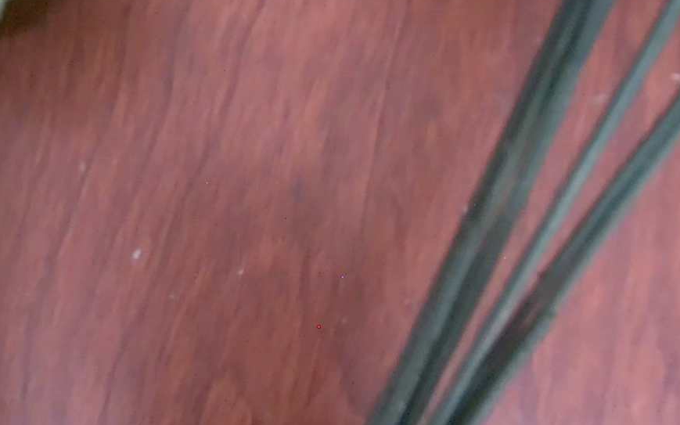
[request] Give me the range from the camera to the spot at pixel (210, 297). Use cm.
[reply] 9.2 centimeters
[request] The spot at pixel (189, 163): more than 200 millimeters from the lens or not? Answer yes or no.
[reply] no
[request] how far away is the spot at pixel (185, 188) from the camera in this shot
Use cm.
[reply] 9.2 centimeters
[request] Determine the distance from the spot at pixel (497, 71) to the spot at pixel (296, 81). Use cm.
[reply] 3.6 centimeters
